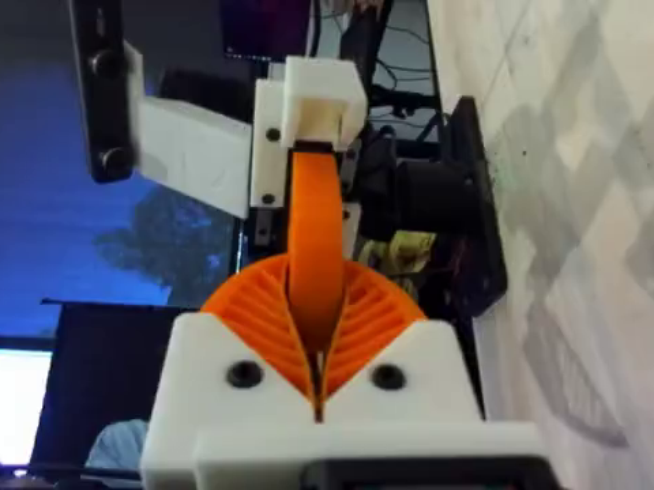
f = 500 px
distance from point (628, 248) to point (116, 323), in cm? 178.3cm.
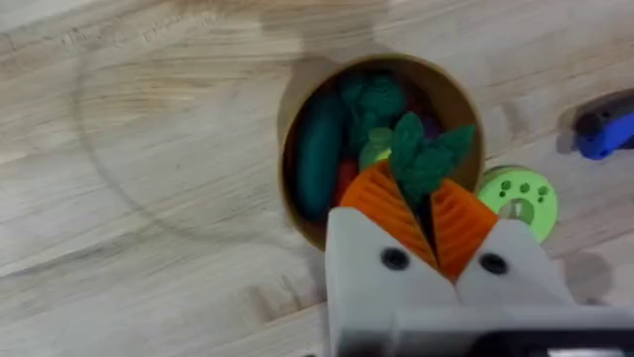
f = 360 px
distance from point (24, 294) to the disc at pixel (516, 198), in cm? 46.7cm.
